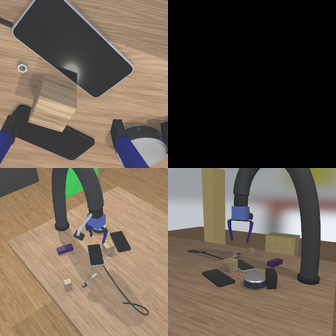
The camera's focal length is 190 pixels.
[request] Need depth of the phone at 71,43 from the camera. (Unit: centimetres)
[reply] The phone at 71,43 sits about 23.2 centimetres away.
[request] From where this photo was taken, how far away is the can at 147,143? (Unit: centimetres)
[reply] Depth: 31.3 centimetres.
[request] The block at 53,103 closer than 50 centimetres to the lens? Answer yes or no.
[reply] Yes.
[request] Do you think the spot at pixel 97,151 or the nut at 21,69 is closer to the camera?
[reply] The nut at 21,69 is the nearer one.
[request] Could you estimate how far the spot at pixel 97,68 is from the camera? (Unit: centimetres)
[reply] The depth is 25.5 centimetres.
[request] With the spot at pixel 136,31 as zero, what's the depth of the spot at pixel 21,111? (Unit: centimetres)
[reply] I'd say 5.9 centimetres.
